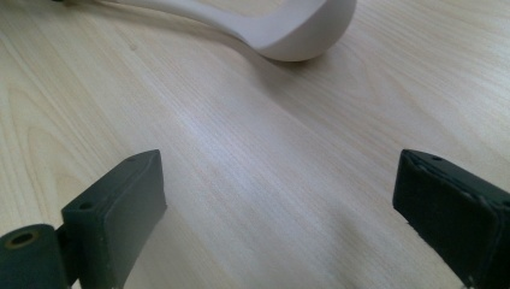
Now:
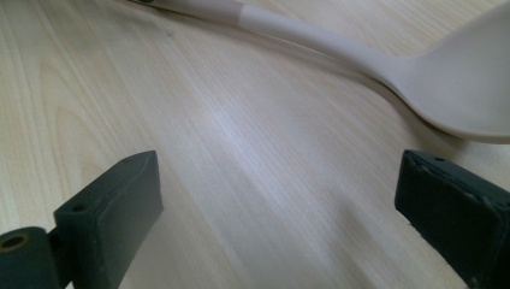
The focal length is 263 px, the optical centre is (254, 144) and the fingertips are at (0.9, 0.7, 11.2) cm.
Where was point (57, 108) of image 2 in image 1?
[27, 128]
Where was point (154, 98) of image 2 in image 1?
[122, 107]
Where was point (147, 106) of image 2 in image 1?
[115, 115]
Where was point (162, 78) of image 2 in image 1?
[128, 89]
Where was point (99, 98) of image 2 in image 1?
[68, 113]
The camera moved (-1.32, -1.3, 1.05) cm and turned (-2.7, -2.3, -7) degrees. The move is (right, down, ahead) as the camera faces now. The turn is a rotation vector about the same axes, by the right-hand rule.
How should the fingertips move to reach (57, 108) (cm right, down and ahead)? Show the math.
In image 1: (27, 128)
Lens distortion: small
Corrected for the turn = (27, 128) rotated by (2.7, 2.3, 7) degrees = (48, 90)
Disparity in y = 90 - 108 = -18 px
Pixels from centre = 90 - 144 = -54 px
Depth = (focal length · move down - pixels from centre · move ahead) / disparity = (263 · (-1.3) - (-54) · 1.05) / (-18) = (-341.9 - (-56.7)) / (-18) = -285.2 / (-18) = 15.8 cm
Right of the camera ≈ -12.0 cm
Down from the camera ≈ -2.1 cm
Offset = (right, down, depth) - fingertips = (-12.0, -2.1, 15.8) - (0.9, 0.7, 11.2) = (-12.9, -2.8, 4.6) cm
Would the fingertips close on that exact spot? no
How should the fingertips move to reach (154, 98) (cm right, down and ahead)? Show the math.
In image 1: (122, 107)
Lens distortion: small
Corrected for the turn = (122, 107) rotated by (2.7, 2.3, 7) degrees = (140, 80)
Disparity in y = 80 - 98 = -18 px
Pixels from centre = 80 - 144 = -64 px
Depth = (focal length · move down - pixels from centre · move ahead) / disparity = (263 · (-1.3) - (-64) · 1.05) / (-18) = (-341.9 - (-67.2)) / (-18) = -274.7 / (-18) = 15.3 cm
Right of the camera = (x - centre x) · depth / focal length = (154 - 254) · 15.3 / 263 = -5.8 cm
Down from the camera = (y - centre y) · depth / focal length = (98 - 144) · 15.3 / 263 = -2.7 cm
Offset = (right, down, depth) - fingertips = (-5.8, -2.7, 15.3) - (0.9, 0.7, 11.2) = (-6.7, -3.4, 4.1) cm
Would the fingertips close on that exact spot? no
